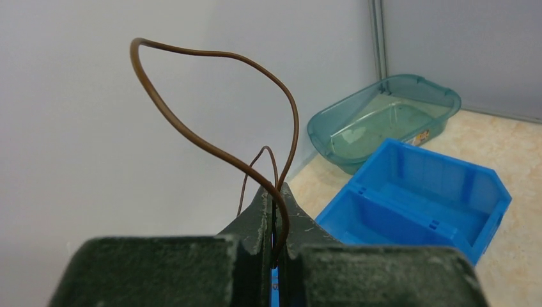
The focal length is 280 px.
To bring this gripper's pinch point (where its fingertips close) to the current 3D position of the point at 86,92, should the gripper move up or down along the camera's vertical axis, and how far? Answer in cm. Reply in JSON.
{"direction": "up", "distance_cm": 11.7}

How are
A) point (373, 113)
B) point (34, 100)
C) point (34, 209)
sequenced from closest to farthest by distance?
point (34, 100) → point (34, 209) → point (373, 113)

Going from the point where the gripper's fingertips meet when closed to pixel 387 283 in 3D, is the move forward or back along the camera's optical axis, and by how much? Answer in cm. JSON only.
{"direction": "back", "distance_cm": 11.5}

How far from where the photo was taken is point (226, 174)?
0.665 m

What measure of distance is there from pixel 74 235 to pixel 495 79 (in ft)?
3.324

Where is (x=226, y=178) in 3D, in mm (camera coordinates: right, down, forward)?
(-118, 61, 669)

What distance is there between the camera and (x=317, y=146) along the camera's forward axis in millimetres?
728

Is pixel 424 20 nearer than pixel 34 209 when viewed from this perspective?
No

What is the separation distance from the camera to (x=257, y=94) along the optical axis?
65.0 cm

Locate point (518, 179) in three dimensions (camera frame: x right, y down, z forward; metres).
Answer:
(0.501, 0.053, 0.563)

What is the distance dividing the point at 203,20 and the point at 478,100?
759 millimetres

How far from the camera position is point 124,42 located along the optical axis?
17.63 inches

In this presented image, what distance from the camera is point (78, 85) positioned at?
42.6 cm

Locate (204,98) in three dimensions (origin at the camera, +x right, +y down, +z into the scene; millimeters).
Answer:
(-147, -114, 567)

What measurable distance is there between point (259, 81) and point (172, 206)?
341 millimetres

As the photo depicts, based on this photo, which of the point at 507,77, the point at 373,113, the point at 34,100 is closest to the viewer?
the point at 34,100

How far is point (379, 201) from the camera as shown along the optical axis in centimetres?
50.6

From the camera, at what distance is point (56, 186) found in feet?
1.465

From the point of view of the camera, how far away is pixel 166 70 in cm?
50.2

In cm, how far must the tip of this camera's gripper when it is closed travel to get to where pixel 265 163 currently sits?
58.6

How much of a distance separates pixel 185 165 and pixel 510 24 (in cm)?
78.8

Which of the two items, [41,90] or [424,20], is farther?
[424,20]

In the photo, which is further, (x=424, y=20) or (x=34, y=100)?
(x=424, y=20)

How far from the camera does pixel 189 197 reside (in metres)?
0.620

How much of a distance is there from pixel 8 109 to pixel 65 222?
7.93 inches

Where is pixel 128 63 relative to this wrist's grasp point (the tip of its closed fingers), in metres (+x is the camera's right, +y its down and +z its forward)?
(-0.247, -0.170, 0.311)

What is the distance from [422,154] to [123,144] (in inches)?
22.65
